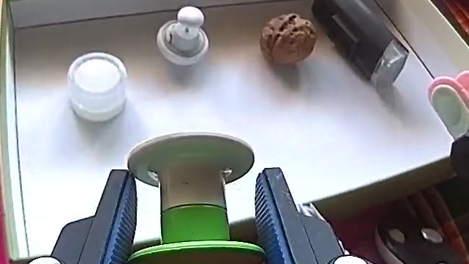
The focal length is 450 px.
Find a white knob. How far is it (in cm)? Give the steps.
Location: (184, 38)
Opposite edges: (157, 43), (205, 32)
Apparent span = sqrt((205 - 157)**2 + (43 - 32)**2) = 49 px
True span ~ 2.4 cm
Distance from the camera = focal length * true span / apparent span = 450 * 2.4 / 49 = 22.0 cm
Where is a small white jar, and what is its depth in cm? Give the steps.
Location: (97, 87)
Opposite edges: (96, 52), (96, 122)
Apparent span = 122 - 52 = 70 px
True span ~ 3.2 cm
Distance from the camera = focal length * true span / apparent span = 450 * 3.2 / 70 = 20.6 cm
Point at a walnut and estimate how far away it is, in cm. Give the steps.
Location: (290, 38)
Opposite edges: (260, 39), (316, 39)
Apparent span = 316 - 260 = 56 px
True span ~ 2.9 cm
Distance from the camera = focal length * true span / apparent span = 450 * 2.9 / 56 = 23.3 cm
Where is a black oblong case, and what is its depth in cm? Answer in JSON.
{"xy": [359, 33], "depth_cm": 23.3}
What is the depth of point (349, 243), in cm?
17.2
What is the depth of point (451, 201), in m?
0.191
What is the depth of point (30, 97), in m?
0.204
